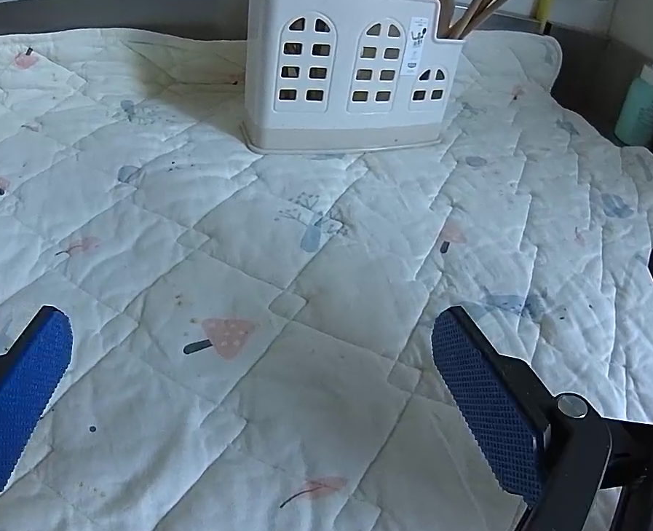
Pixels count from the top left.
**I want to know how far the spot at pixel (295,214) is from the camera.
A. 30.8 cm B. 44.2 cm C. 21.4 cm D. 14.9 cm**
A

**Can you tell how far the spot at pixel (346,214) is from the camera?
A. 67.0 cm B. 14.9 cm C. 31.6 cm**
C

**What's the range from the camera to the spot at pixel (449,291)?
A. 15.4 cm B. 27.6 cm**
B

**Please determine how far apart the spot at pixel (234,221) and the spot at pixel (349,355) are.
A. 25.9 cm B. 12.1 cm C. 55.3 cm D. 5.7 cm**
B

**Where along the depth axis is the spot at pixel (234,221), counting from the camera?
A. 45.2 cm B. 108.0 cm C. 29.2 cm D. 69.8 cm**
C

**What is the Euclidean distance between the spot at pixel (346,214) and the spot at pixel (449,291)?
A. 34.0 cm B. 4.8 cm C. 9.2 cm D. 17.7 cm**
C

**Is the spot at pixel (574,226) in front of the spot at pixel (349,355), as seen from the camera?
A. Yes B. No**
B

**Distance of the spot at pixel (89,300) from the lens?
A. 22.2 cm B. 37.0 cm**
A

